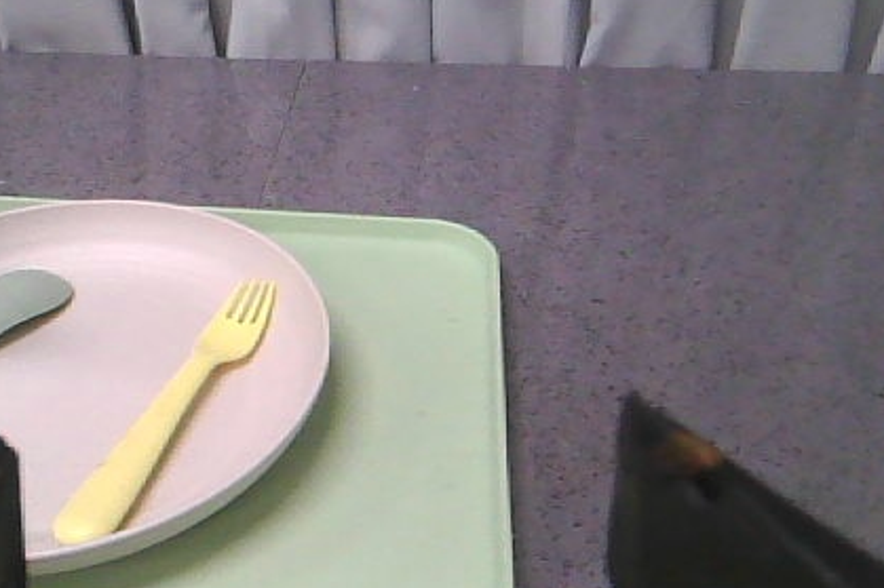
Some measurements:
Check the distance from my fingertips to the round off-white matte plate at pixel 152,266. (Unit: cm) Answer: 39.7
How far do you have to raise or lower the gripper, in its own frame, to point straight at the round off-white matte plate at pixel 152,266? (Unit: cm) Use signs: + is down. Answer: 12.9
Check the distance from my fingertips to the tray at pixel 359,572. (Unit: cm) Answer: 25.8
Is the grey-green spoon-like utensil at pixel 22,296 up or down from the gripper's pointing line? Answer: down
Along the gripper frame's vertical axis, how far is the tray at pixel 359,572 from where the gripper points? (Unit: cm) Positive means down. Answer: 16.8
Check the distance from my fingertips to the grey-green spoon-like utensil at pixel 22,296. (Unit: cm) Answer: 38.4
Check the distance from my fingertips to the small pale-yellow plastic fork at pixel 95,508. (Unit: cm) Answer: 27.6
